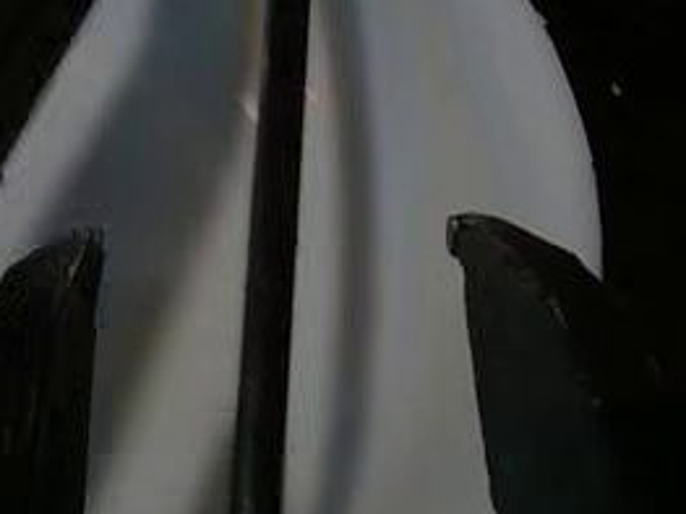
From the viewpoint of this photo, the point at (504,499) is 9.8 cm away.
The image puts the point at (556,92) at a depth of 15.3 cm.
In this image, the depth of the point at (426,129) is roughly 16.6 cm.
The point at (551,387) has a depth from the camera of 9.1 cm.
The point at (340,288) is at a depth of 16.4 cm.
